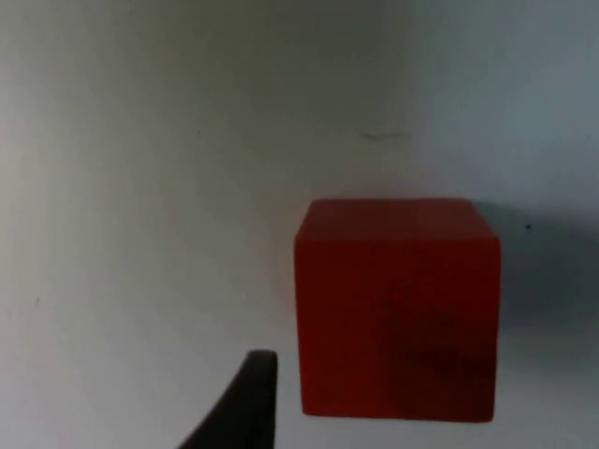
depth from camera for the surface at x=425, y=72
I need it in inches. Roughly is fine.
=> 7 inches
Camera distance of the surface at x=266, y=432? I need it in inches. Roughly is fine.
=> 4 inches
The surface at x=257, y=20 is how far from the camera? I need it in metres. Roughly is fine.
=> 0.18 metres
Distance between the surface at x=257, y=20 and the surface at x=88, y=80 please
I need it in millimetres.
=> 60 millimetres
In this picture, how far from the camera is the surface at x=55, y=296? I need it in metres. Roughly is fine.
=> 0.21 metres
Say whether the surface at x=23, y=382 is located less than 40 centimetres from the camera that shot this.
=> yep
